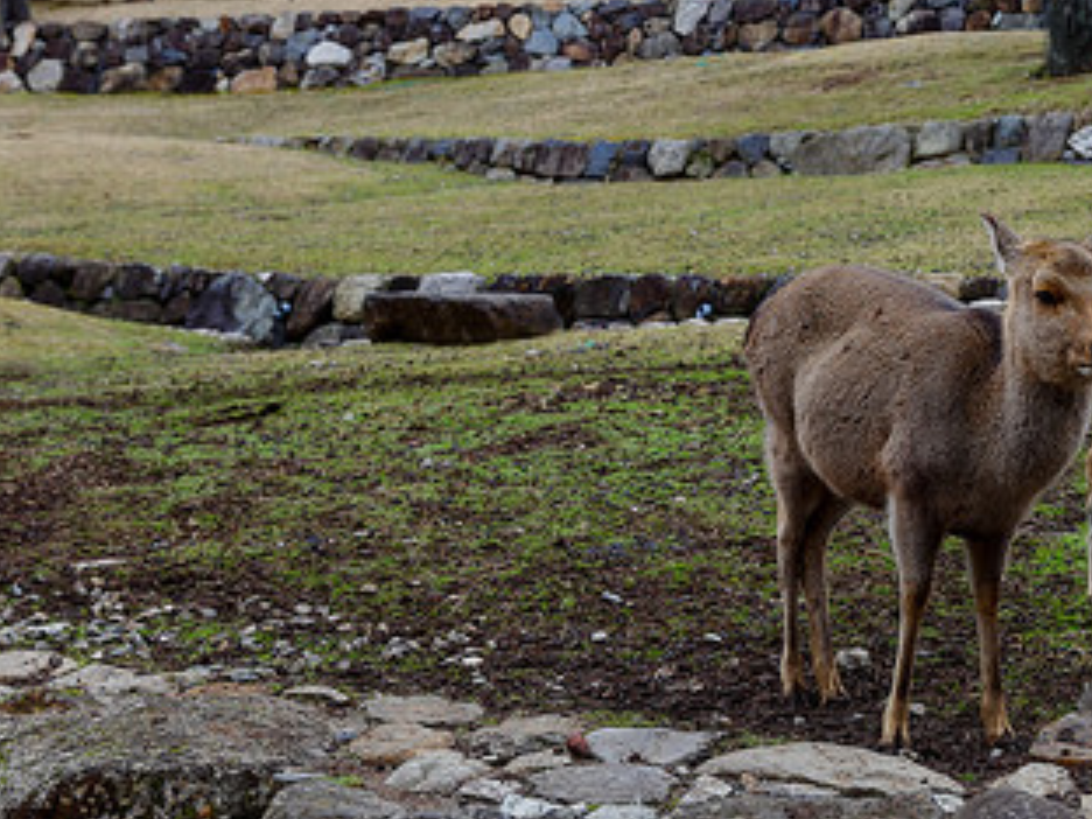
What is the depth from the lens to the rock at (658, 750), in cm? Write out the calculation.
Edges: (583, 738), (711, 748)
Actual span parallel to the image plane ≈ 33.5 cm
Span in the image = √((711 − 583)² + (748 − 738)²) = 128 px
Focal length ≈ 2130 px
Distance from the camera = focal length × actual span / span in the image = 2130 × 33.5 / 128 = 557.5 cm
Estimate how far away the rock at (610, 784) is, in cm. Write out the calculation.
Edges: (527, 782), (675, 782)
Actual span parallel to the image plane ≈ 36.7 cm
Span in the image = 675 − 527 = 148 px
Distance from the camera = focal length × actual span / span in the image = 2130 × 36.7 / 148 = 528.2 cm
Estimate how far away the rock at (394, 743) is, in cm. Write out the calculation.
Edges: (357, 760), (448, 730)
Actual span parallel to the image plane ≈ 25.3 cm
Span in the image = √((448 − 357)² + (760 − 730)²) = 96 px
Distance from the camera = focal length × actual span / span in the image = 2130 × 25.3 / 96 = 561.3 cm
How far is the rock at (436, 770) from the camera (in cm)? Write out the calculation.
Edges: (389, 773), (487, 772)
Actual span parallel to the image plane ≈ 25.0 cm
Span in the image = √((487 − 389)² + (773 − 772)²) = 98 px
Distance from the camera = focal length × actual span / span in the image = 2130 × 25.0 / 98 = 543.4 cm
